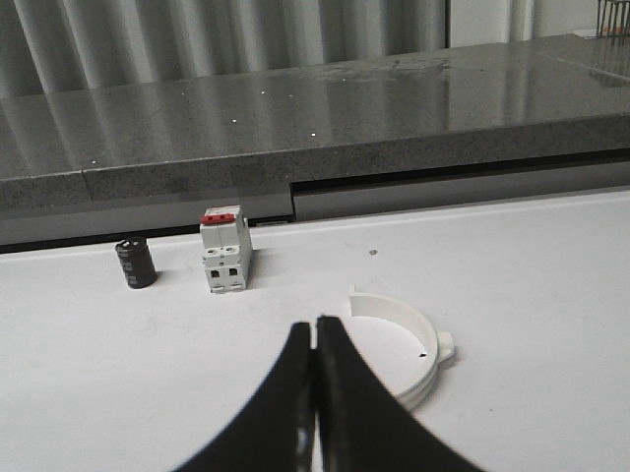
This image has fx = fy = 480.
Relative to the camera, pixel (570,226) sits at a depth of 0.52 metres.
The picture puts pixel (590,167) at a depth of 0.58 metres.
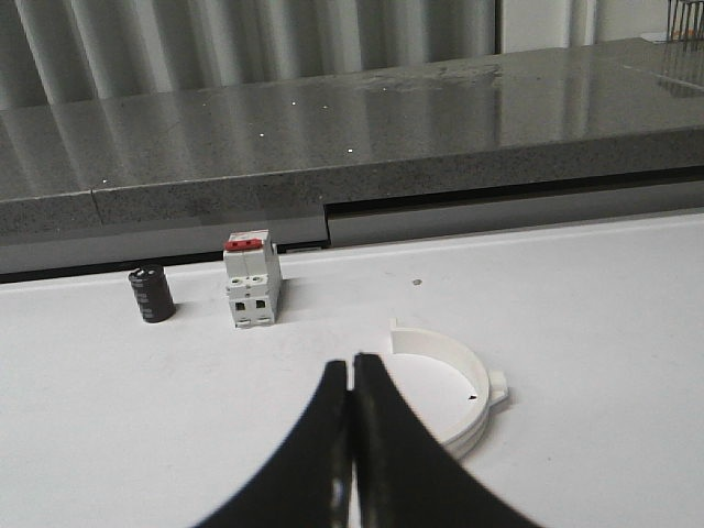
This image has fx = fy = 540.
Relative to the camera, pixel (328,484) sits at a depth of 0.07 metres.
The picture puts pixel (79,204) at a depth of 0.56 metres.
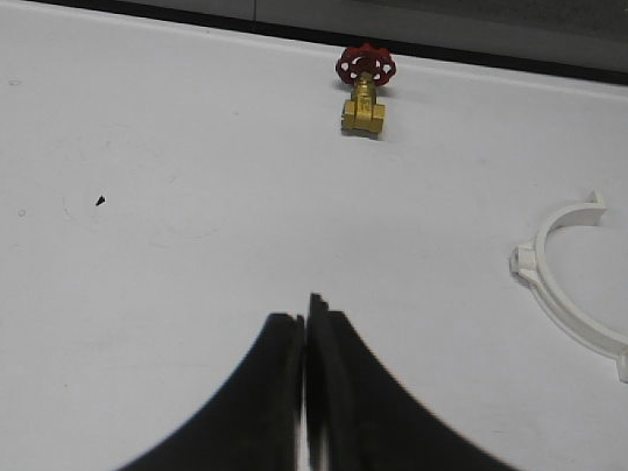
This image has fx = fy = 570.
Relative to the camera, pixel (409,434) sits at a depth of 0.08 metres.
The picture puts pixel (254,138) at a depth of 0.46 metres.
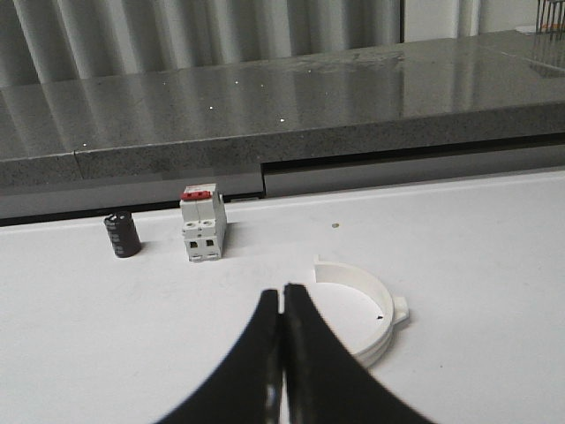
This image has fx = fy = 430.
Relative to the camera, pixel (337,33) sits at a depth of 1.02 metres.
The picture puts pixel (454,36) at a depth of 1.07 metres.
